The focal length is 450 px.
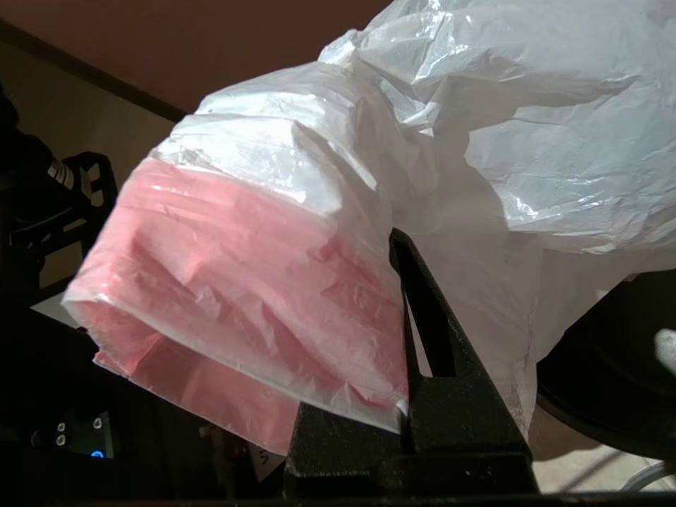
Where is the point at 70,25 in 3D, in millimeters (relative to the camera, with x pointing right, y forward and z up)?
(-404, 672, 344)

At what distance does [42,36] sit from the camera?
2.257ft

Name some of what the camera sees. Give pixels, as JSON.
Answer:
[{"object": "pink band", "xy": [241, 282]}]

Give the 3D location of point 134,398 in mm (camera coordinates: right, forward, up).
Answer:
(-202, 441, -144)

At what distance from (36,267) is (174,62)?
15.74 inches

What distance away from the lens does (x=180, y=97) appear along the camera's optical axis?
2.591ft

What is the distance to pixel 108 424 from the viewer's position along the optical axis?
0.410 m

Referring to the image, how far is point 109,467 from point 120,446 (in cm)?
3.6

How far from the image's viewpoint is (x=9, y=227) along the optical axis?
22.03 inches

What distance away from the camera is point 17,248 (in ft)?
1.826

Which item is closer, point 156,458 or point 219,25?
point 156,458

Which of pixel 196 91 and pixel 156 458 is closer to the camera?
pixel 156 458

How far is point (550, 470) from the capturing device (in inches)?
20.37

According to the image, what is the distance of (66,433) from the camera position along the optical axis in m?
0.432

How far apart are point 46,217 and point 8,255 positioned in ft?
0.217

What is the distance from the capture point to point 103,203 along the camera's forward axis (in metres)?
0.584

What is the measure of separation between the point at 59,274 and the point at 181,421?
23.3 centimetres
